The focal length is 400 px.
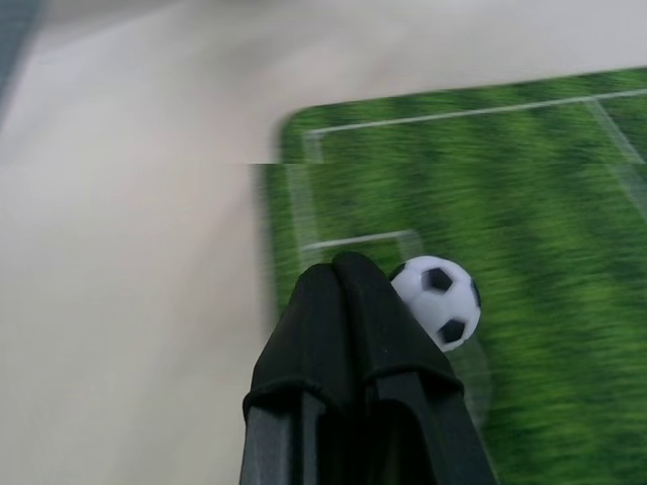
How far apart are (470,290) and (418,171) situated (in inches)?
2.15

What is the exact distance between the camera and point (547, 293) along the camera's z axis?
0.115 metres

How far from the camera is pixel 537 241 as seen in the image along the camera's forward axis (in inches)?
4.86

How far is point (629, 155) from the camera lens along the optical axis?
0.139 metres

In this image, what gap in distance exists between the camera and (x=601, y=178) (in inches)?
5.29

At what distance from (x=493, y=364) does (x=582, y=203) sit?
0.065 m

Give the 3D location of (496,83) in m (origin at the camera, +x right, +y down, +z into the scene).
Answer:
(0.075, -0.067, 0.166)

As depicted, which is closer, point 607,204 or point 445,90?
point 607,204

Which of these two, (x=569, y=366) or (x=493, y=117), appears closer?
(x=569, y=366)

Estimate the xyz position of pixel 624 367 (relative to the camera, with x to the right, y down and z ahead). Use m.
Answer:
(0.080, 0.033, 0.103)

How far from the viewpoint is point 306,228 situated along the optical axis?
129 mm

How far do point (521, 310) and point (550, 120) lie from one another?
0.268ft

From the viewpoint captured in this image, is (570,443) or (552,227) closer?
(570,443)

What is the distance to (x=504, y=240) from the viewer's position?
0.124 m

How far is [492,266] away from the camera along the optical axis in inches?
4.71

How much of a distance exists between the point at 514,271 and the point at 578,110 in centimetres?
8.0

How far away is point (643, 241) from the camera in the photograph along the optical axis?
0.121 meters
